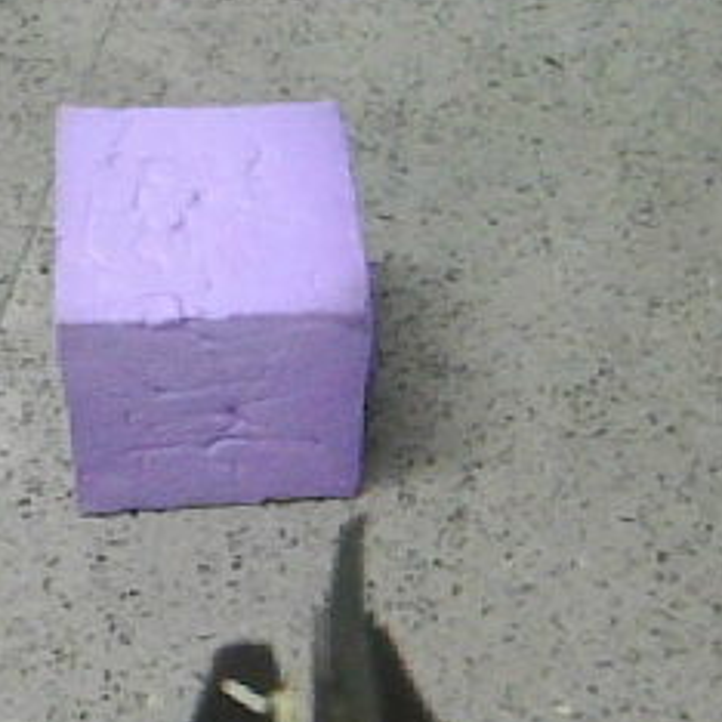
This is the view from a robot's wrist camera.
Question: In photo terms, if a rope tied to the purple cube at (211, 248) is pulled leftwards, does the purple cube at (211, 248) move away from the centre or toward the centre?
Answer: away from the centre

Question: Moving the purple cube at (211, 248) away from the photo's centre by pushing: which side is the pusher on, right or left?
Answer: right

